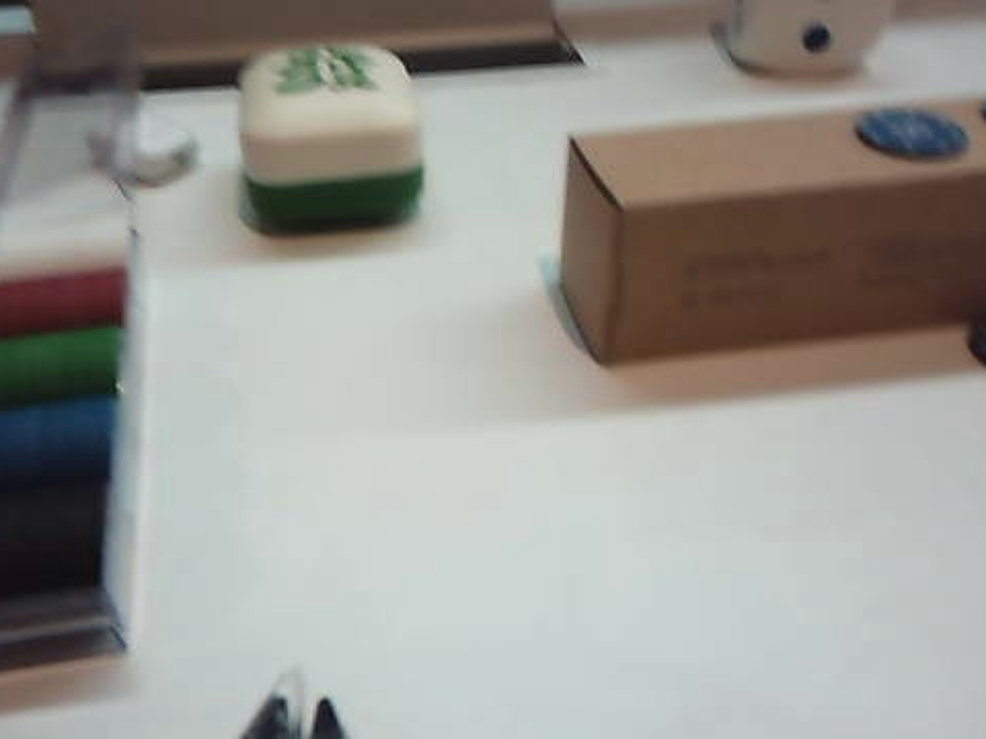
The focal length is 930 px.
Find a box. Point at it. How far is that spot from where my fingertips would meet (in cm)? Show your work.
Where the fingertips would meet: pixel (296, 737), depth: about 9.5 cm
Box: pixel (765, 228), depth: about 33.6 cm
Ahead = object depth - fingertip depth = 33.6 - 9.5 = 24.1 cm
Right of the fingertips: about 14.5 cm
Down from the fingertips: about -8.6 cm
Distance = sqrt(ahead^2 + right^2 + down^2) = sqrt(24.1^2 + 14.5^2 + (-8.6)^2) = 29.4 cm
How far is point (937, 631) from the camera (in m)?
0.264
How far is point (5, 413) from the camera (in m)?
0.296
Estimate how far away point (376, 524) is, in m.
0.304
